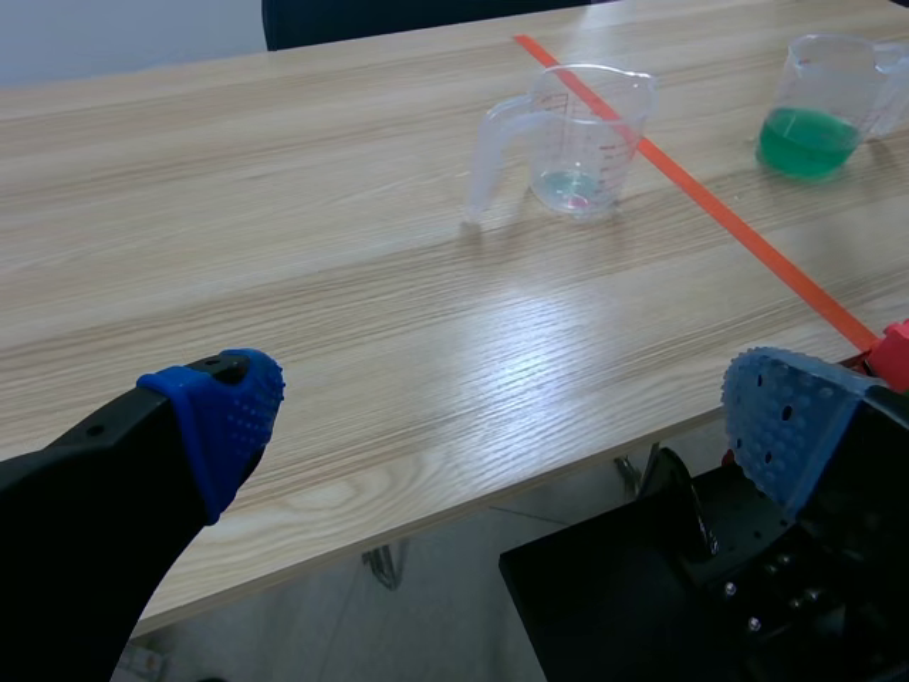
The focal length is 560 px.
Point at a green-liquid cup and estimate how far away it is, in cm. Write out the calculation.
Location: (823, 107)
Endpoints: (824, 175), (846, 36)
Span in pixels = √((846 - 824)² + (175 - 36)²) = 141 px
Physical span ≈ 11.1 cm
Distance = focal length × physical span / span in pixels = 560 × 11.1 / 141 = 44.1 cm
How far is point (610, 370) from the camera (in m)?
0.347
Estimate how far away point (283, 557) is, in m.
0.271
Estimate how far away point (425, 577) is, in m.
0.969
